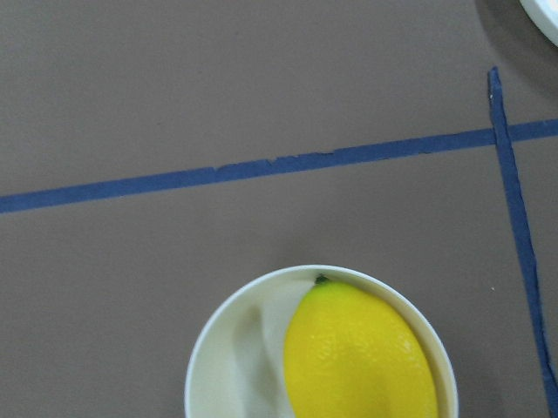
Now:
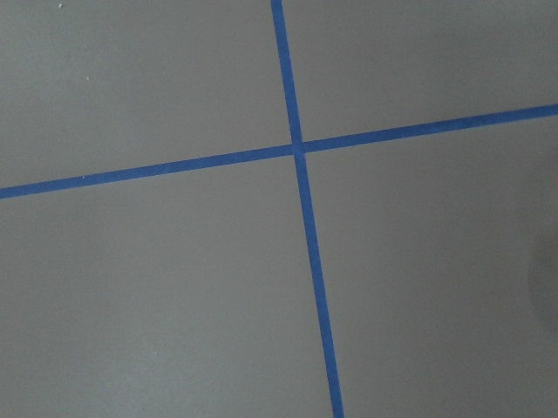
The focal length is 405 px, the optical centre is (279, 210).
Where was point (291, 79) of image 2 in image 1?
out of view
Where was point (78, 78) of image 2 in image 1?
out of view
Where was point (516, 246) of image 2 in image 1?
[142, 386]
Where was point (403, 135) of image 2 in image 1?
out of view
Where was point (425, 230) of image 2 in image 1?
[7, 358]
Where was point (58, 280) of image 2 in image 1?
out of view
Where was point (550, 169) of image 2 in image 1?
[193, 265]
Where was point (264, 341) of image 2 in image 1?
out of view
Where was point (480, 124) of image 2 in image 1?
[94, 195]
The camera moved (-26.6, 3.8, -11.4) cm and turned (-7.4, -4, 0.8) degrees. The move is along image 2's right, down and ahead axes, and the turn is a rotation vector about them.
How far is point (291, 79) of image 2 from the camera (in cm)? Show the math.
In image 1: out of view, so can't triangulate
Estimated depth ≈ 36.5 cm
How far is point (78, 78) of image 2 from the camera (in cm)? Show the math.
In image 1: out of view, so can't triangulate
Estimated depth ≈ 38.2 cm
